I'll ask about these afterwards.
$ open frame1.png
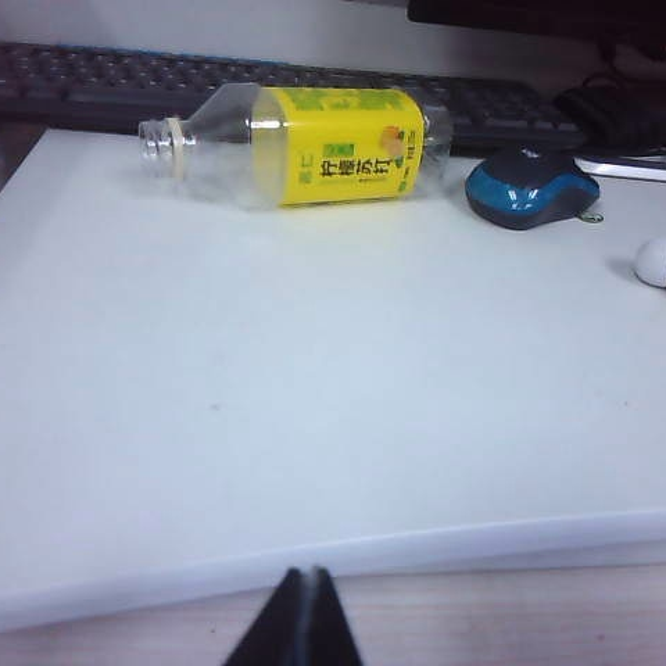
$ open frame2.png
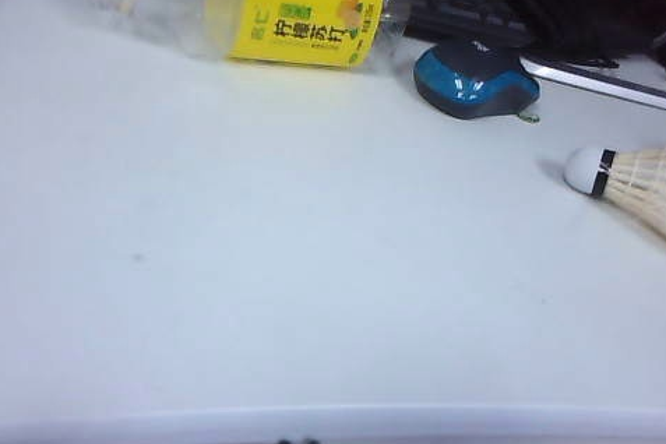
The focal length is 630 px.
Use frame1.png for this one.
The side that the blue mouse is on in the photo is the right.
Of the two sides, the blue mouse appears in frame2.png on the right.
